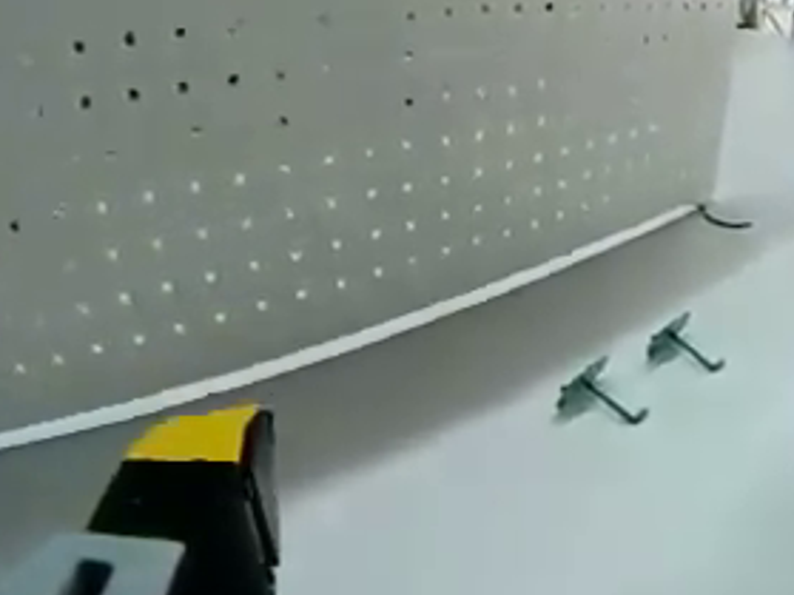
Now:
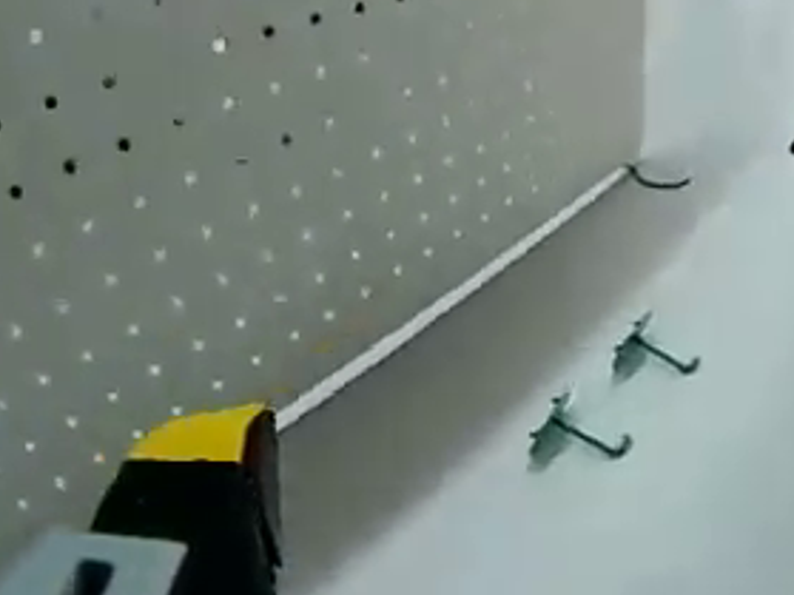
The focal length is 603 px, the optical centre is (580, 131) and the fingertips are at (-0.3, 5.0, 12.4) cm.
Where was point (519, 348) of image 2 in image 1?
[557, 330]
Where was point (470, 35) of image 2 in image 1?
[572, 50]
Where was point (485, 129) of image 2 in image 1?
[573, 135]
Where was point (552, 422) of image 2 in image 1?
[582, 383]
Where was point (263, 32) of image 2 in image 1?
[402, 18]
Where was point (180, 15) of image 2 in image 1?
out of view
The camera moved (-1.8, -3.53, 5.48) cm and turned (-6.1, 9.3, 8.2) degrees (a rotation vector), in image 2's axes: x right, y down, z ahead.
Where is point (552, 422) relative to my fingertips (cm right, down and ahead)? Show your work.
Match in image 1: (582, 383)
Lens distortion: too large to triangulate
Depth by eye ≈ 28.3 cm
Right of the camera ≈ -1.4 cm
Down from the camera ≈ 14.9 cm
Offset = (right, down, depth) - fingertips = (-1.4, 14.9, 28.3) - (-0.3, 5.0, 12.4) = (-1.1, 9.9, 15.9) cm
If I closed now, would that point be between the fingertips? no
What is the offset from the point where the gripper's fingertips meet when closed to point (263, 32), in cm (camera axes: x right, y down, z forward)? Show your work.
Match in image 1: (402, 18)
Lens distortion: too large to triangulate
Depth by eye ≈ 23.4 cm
Right of the camera ≈ -13.8 cm
Down from the camera ≈ -4.3 cm
Offset = (right, down, depth) - fingertips = (-13.8, -4.3, 23.4) - (-0.3, 5.0, 12.4) = (-13.5, -9.3, 11.0) cm
If I closed now, would that point be between the fingertips? no
